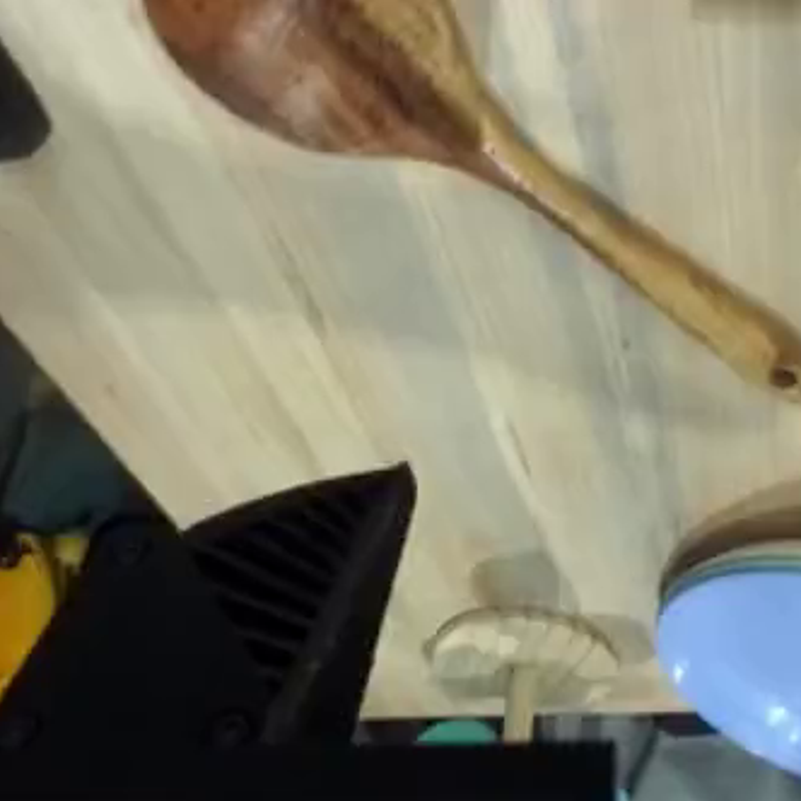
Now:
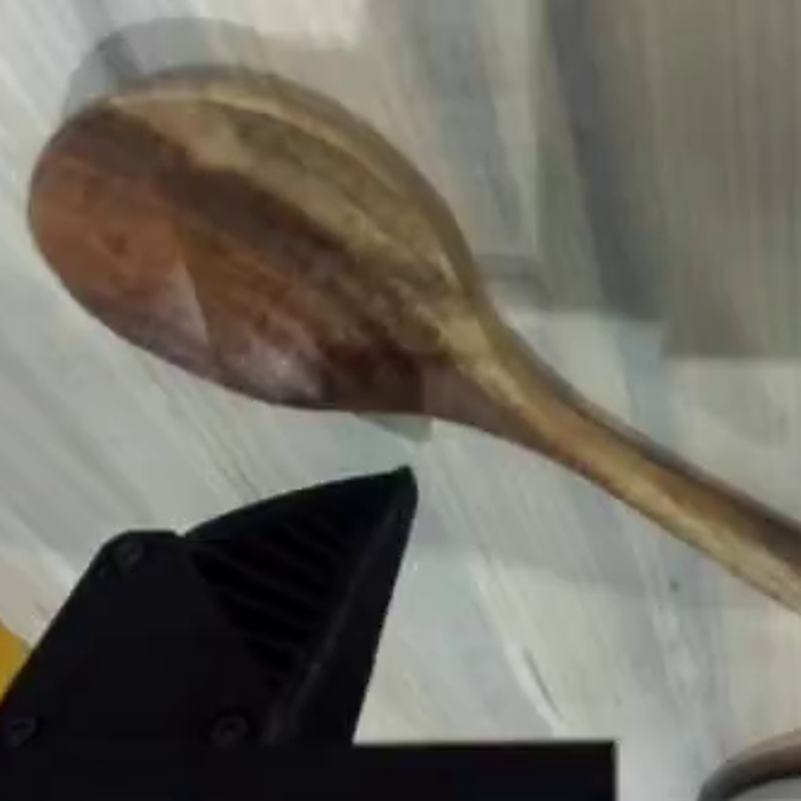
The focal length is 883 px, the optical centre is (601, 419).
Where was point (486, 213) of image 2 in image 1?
out of view
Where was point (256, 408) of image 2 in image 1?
[293, 163]
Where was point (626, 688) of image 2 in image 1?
[592, 460]
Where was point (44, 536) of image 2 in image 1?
[115, 309]
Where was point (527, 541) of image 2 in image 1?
[506, 300]
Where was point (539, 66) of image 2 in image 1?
out of view
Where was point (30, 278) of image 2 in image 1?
[123, 50]
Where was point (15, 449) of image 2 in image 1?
[98, 219]
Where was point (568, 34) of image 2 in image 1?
out of view
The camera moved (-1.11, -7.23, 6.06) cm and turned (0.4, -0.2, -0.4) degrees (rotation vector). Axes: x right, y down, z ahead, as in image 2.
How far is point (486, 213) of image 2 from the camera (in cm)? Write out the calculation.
Same point in image 1: out of view, so can't triangulate
Depth by eye ≈ 16.8 cm
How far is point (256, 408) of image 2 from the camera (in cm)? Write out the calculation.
Same point in image 1: (293, 163)
Lens distortion: small
With the camera's turn undone = (293, 163) rotated by (-0.4, 0.2, 0.4) degrees = (299, 168)
Disparity in y = 168 − 408 = -240 px
Pixels from centre = 168 − 419 = -251 px
Depth = (focal length × move down − pixels from centre × move ahead) / disparity = (883 × (-7.23) − (-251) × 6.06) / (-240) = (-6384.09 − (-1521.06)) / (-240) = -4863.03 / (-240) = 20.3 cm
